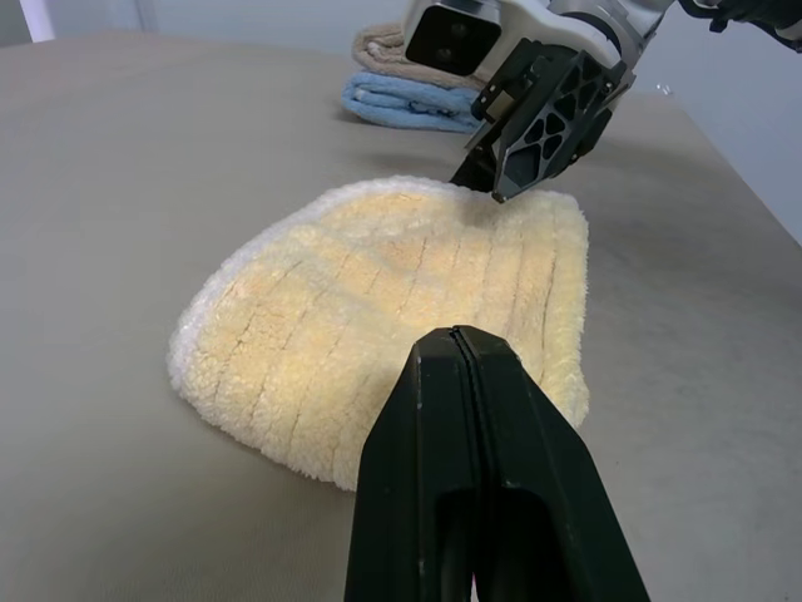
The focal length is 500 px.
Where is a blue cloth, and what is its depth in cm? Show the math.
Location: (389, 100)
Endpoints: (406, 128), (414, 82)
Span in pixels = √((414 − 406)² + (128 − 82)²) = 47 px
True span ≈ 3.6 cm
Distance from the camera = focal length × true span / span in pixels = 500 × 3.6 / 47 = 38.3 cm
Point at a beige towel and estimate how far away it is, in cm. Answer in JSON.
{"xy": [291, 345], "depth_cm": 14.1}
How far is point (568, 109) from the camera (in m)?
0.208
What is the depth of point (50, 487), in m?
0.134
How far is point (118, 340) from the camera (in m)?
0.182
